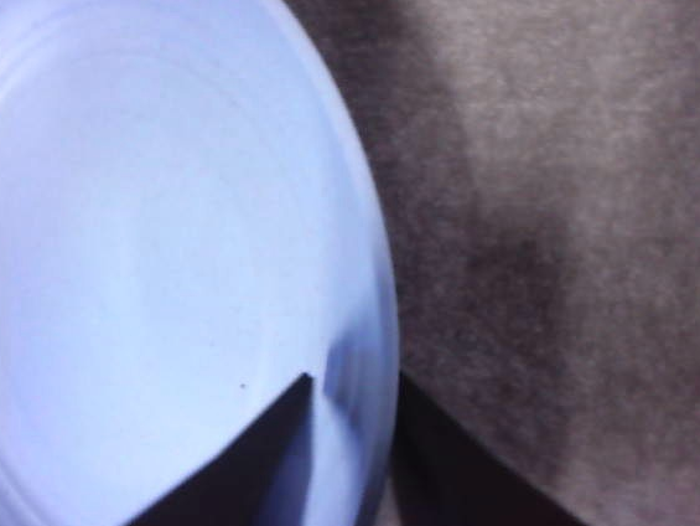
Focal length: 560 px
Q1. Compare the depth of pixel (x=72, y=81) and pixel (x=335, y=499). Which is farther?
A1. pixel (x=72, y=81)

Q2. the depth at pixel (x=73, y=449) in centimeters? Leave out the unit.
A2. 16.3

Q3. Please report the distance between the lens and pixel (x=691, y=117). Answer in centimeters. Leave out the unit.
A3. 9.6

